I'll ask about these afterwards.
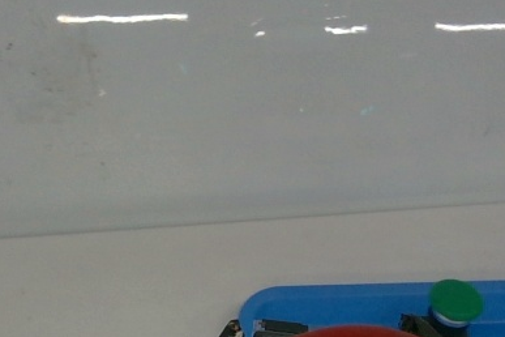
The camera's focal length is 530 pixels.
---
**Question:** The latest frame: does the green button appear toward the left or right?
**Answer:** right

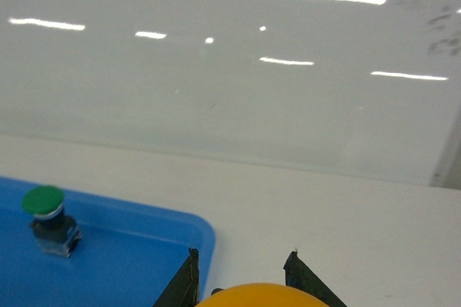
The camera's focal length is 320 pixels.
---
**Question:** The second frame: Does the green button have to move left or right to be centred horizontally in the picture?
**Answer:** right

